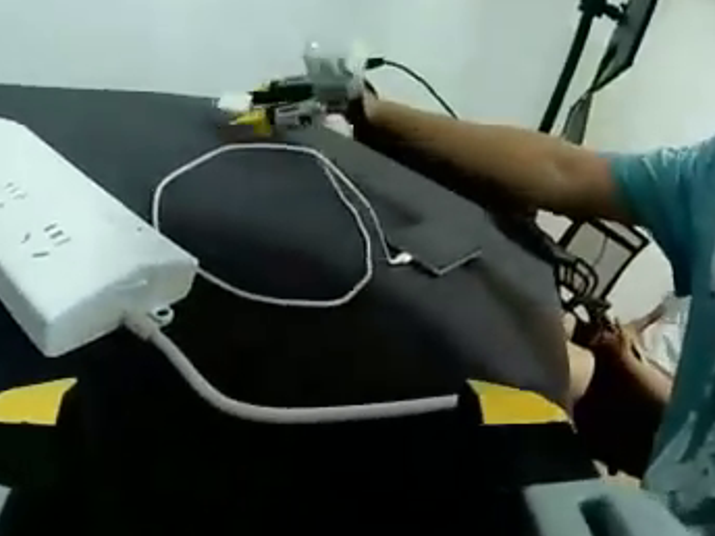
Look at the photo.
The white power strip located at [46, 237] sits 166 millimetres from the camera.
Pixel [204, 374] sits 197 millimetres from the camera.
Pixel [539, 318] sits 474 millimetres from the camera.
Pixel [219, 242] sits 312 millimetres from the camera.
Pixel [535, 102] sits 2216 millimetres from the camera.
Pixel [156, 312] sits 214 millimetres from the camera.
